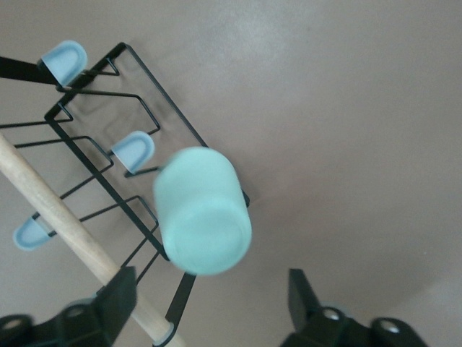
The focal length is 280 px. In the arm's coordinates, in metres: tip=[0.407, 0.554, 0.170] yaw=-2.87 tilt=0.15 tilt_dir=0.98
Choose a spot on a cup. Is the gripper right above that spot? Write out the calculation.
Cup: at (203, 211)
Spot straight below the gripper: (221, 254)
Error right in the image ≈ -0.011 m
Error up in the image ≈ 0.031 m
Image right, in the arm's axes = (cos(yaw), sin(yaw)) = (cos(-2.87), sin(-2.87)) = (-0.963, -0.268)
Image up, in the arm's axes = (-sin(yaw), cos(yaw)) = (0.268, -0.963)
Move = error right × image right + error up × image up = -0.011 × (-0.963, -0.268) + 0.031 × (0.268, -0.963) = (0.019, -0.027) m
Goal = tip + move = (0.407, 0.554) + (0.019, -0.027) = (0.426, 0.527) m
Distance to move = √(0.019² + (-0.027)²) = 0.033 m
Lined up (within 0.02 m)? 0.033 ≥ 0.02, so no
